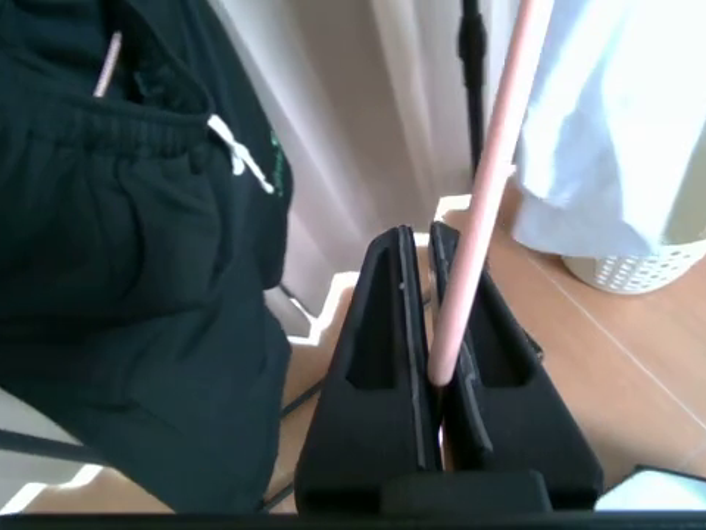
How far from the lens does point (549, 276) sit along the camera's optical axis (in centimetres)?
123.0

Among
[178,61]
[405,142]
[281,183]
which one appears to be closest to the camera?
[178,61]

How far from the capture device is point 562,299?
1192 mm

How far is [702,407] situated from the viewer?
1.00 metres

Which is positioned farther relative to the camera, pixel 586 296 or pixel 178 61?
pixel 586 296

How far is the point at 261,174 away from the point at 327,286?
66.5cm

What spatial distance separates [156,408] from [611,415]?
1.01 metres

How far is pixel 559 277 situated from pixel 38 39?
1161 millimetres

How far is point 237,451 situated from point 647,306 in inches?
42.04

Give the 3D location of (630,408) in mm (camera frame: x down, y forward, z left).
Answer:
(327, 1036, -632)

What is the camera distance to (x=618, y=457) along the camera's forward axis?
996 millimetres

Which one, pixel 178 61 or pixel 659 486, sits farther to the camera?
pixel 659 486

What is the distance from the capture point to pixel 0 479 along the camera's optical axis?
107.7cm

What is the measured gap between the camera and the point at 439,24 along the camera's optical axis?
846 mm

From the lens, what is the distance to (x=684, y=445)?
0.97 metres

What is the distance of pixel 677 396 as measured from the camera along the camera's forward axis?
1.02 meters

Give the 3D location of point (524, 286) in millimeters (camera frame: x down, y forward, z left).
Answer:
(56, 1233, -455)

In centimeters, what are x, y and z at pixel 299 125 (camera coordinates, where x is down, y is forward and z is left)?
(-24.8, 85.6, 9.4)

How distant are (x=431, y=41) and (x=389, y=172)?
305 millimetres

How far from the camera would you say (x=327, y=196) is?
3.396ft

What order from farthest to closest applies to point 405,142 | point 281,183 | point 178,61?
point 405,142 → point 281,183 → point 178,61

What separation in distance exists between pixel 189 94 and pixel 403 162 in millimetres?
646

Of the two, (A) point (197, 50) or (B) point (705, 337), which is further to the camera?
(B) point (705, 337)
